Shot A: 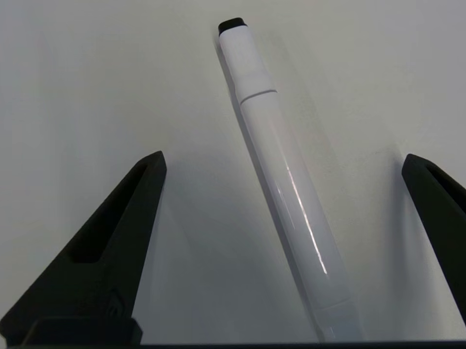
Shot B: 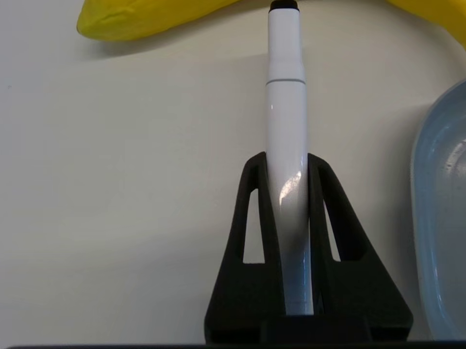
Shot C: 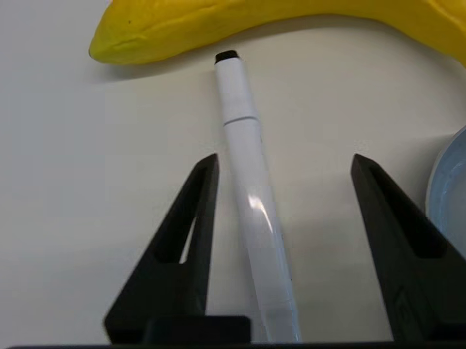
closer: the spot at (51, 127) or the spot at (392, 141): The spot at (392, 141).
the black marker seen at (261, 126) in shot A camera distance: 5 in.
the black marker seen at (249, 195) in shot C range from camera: 6 in.
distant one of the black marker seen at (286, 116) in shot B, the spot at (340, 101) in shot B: The spot at (340, 101) in shot B.
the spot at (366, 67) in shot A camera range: 5 in.
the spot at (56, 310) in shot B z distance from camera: 6 in.
